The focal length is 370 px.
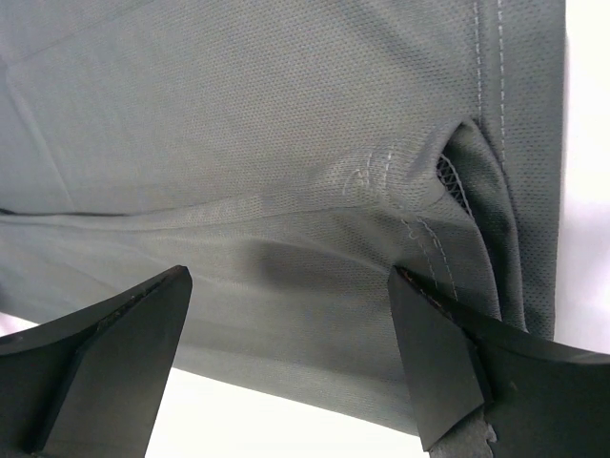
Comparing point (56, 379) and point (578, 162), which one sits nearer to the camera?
point (56, 379)

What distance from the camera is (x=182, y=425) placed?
300 mm

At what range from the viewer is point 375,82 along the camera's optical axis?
0.396ft

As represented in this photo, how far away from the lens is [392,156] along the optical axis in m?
0.123

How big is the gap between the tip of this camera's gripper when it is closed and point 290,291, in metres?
0.028

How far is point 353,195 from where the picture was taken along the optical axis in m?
0.133

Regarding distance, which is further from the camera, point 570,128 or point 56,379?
point 570,128

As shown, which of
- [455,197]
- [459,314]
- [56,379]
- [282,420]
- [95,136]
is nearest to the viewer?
[56,379]

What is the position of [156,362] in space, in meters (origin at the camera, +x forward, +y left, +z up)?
(0.117, 0.047, -0.040)

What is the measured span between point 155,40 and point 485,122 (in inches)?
5.26

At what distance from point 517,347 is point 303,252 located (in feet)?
0.324

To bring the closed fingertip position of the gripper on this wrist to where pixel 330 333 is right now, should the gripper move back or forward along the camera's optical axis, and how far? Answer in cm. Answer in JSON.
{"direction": "forward", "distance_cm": 2.6}

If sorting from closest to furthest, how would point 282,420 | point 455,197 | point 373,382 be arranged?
point 455,197, point 373,382, point 282,420

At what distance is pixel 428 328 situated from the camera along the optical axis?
0.345ft

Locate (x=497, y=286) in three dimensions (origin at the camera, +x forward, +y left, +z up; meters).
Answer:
(0.123, -0.064, -0.017)

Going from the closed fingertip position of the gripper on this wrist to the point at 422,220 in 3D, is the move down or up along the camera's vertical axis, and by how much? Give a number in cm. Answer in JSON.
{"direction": "up", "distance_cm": 2.1}

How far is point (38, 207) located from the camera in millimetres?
268

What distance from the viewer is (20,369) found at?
0.200 feet

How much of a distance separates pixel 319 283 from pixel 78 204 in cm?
17.4

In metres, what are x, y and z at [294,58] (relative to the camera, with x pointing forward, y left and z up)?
(0.130, 0.004, 0.061)

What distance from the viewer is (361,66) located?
12.0 cm

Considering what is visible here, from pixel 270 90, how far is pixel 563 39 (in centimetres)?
9.1

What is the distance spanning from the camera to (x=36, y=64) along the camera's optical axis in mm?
201

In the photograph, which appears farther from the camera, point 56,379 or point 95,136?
point 95,136

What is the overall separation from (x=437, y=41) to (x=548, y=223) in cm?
6.3

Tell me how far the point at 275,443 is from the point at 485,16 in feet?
0.826

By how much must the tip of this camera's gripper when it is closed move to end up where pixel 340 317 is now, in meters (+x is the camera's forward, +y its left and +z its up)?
(0.019, -0.022, -0.021)
